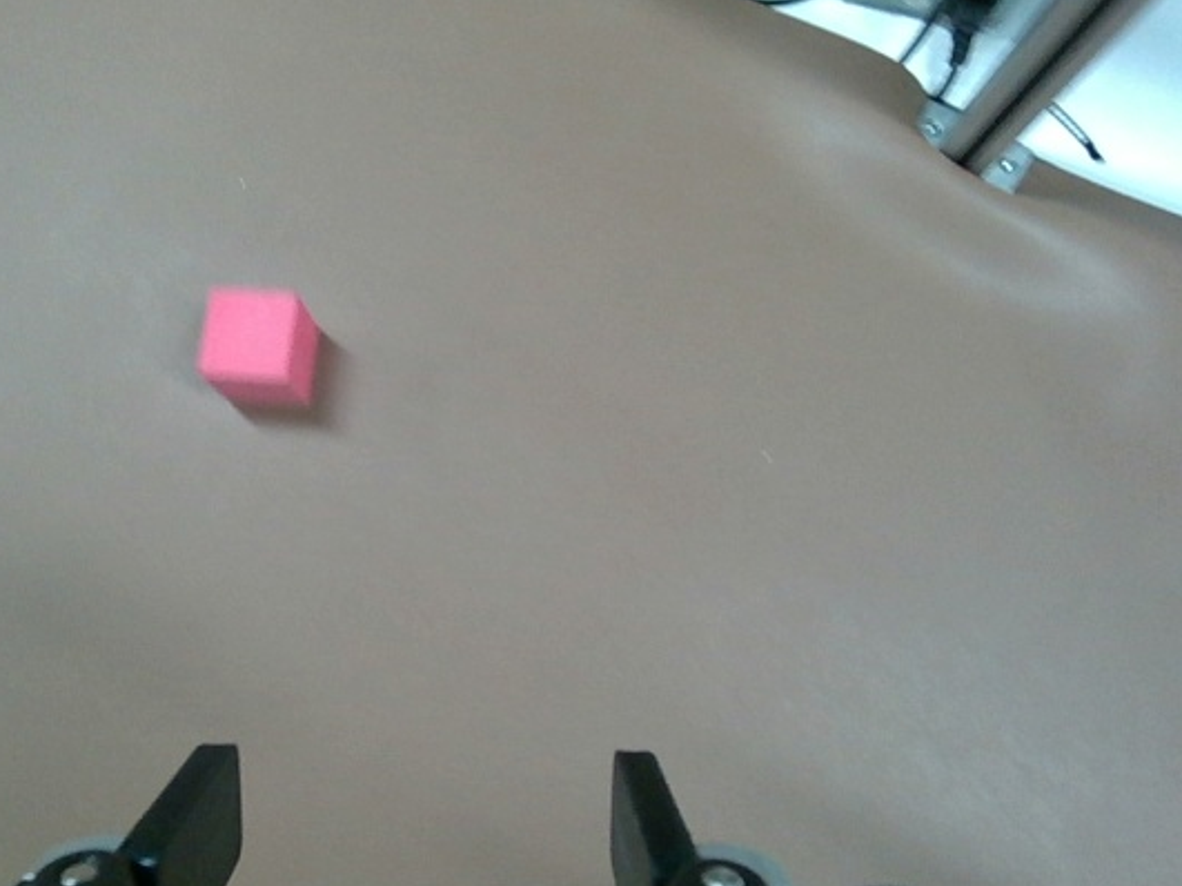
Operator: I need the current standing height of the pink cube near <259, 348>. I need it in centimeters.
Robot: 6 cm.
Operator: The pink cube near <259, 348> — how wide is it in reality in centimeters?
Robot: 7 cm.
